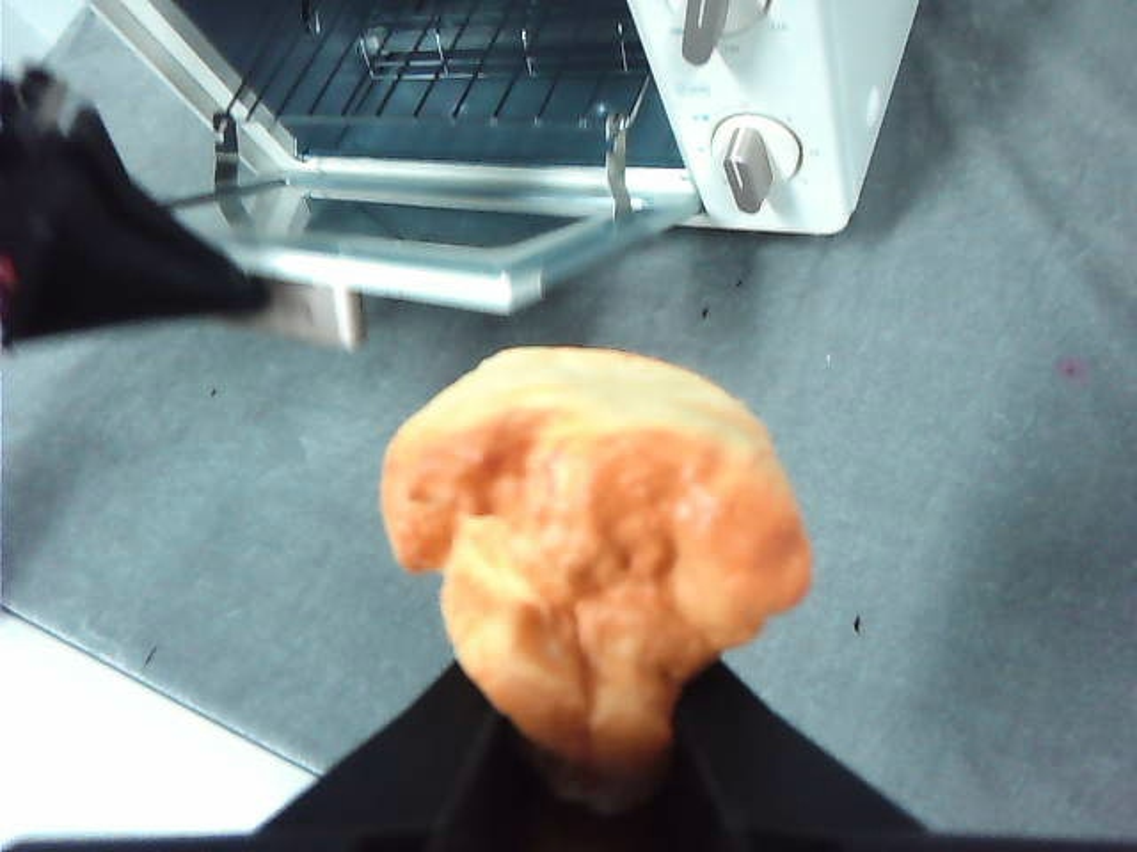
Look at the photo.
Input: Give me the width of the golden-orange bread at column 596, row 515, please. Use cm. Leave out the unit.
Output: 4.3
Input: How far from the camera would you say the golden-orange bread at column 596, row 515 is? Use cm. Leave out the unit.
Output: 8.1
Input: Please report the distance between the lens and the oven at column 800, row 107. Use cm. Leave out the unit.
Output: 29.6
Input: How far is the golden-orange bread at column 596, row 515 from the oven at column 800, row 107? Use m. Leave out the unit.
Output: 0.261
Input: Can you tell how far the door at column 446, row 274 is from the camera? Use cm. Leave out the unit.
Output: 27.9
